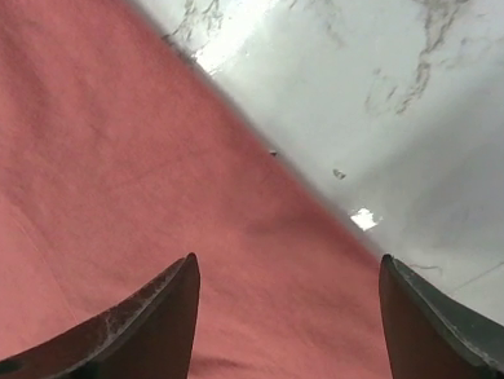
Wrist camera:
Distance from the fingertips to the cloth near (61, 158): 4.0in.
